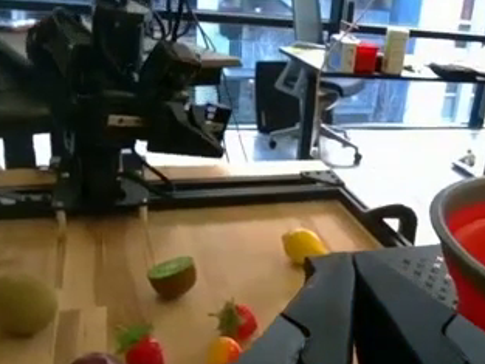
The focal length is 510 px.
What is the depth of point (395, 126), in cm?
429.5
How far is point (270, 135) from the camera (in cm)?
367.2
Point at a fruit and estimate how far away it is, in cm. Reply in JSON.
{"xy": [19, 298], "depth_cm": 45.7}
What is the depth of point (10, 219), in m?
0.665
